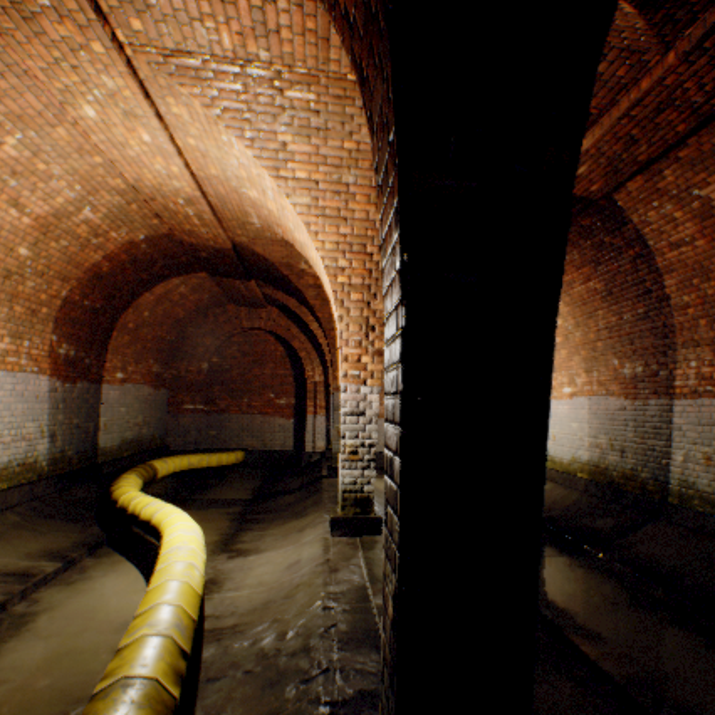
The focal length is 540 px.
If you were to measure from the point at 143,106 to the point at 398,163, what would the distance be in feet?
15.6

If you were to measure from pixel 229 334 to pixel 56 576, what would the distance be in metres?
10.8

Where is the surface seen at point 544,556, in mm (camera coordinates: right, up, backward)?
(2642, -2812, -7052)

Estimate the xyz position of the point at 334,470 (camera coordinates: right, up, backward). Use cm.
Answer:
(-43, -243, -1125)

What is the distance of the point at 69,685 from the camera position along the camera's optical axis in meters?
3.85

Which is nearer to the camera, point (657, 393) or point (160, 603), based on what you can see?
point (160, 603)

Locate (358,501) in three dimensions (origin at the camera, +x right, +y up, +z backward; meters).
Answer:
(0.03, -1.77, -6.42)

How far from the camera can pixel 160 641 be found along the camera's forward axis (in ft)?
9.67

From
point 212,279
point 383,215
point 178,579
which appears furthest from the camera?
point 212,279

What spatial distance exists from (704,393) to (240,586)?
6454 mm

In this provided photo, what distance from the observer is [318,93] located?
5094 millimetres

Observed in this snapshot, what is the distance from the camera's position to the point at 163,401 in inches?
613

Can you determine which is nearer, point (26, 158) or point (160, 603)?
point (160, 603)

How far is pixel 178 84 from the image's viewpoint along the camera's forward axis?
513 cm

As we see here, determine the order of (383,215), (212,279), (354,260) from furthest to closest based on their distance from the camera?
(212,279), (354,260), (383,215)

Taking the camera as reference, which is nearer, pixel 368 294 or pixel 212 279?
pixel 368 294

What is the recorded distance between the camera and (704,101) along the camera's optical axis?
14.9ft

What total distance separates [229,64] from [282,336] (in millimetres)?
11724

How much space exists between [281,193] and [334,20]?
12.7ft

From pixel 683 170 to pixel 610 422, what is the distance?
4.97m

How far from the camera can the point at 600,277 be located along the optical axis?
343 inches

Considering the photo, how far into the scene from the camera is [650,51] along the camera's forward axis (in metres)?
4.17

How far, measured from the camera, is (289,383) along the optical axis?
16.9 meters
